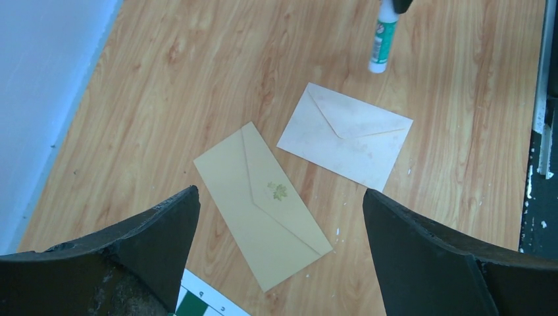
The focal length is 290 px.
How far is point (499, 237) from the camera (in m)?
0.345
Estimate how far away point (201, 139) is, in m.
0.449
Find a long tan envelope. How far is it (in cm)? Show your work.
Position in the image: (281, 240)
Endpoints: (218, 144), (299, 271)
Size in pixels = √((299 - 218)² + (271 - 144)²) = 151 px
True size ≈ 21.8 cm
Distance from the camera = focal length · true size / size in pixels = 290 · 21.8 / 151 = 41.9 cm
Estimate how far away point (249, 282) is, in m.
0.385
